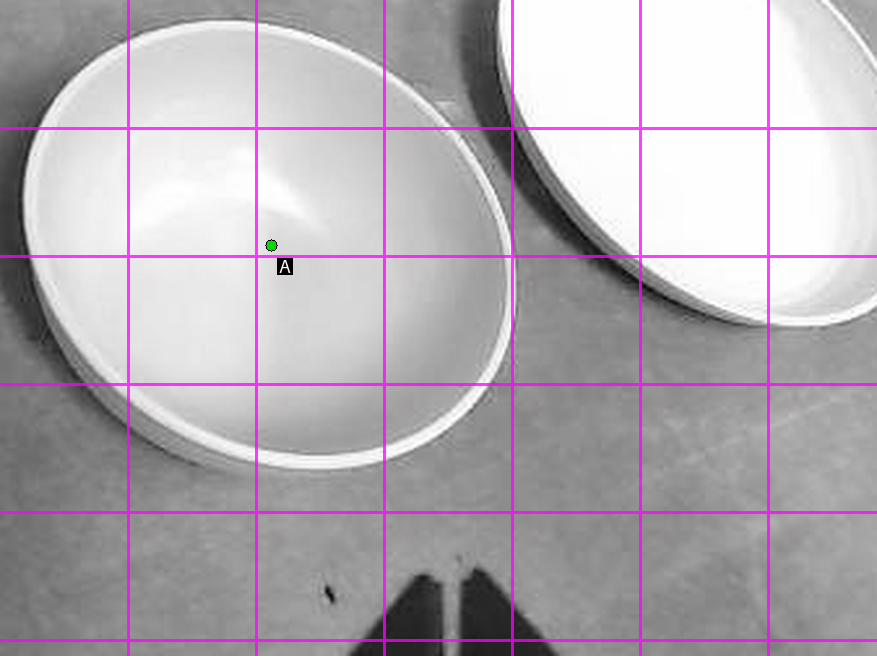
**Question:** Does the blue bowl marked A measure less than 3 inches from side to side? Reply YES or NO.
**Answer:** NO

